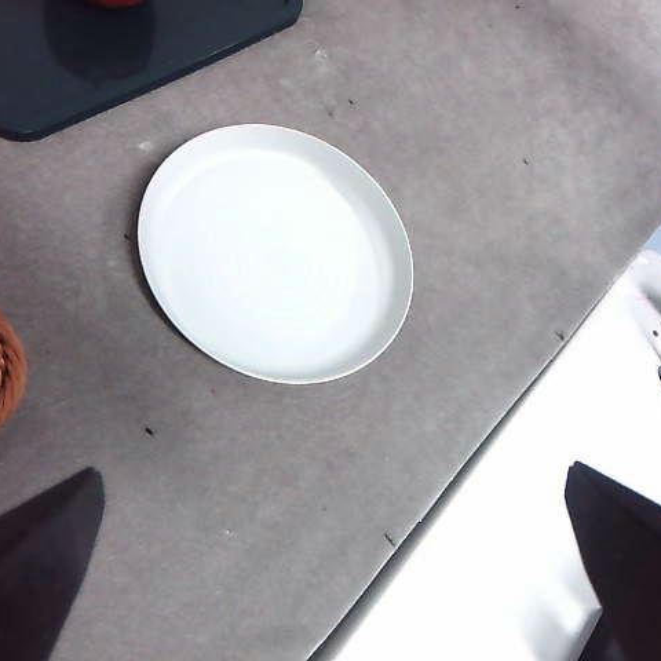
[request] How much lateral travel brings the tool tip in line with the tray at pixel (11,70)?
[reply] Roughly 204 mm left for the tray.
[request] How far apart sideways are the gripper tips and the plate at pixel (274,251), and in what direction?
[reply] I'd say 43 mm left.
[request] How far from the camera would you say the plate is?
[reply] The plate sits about 424 mm away.
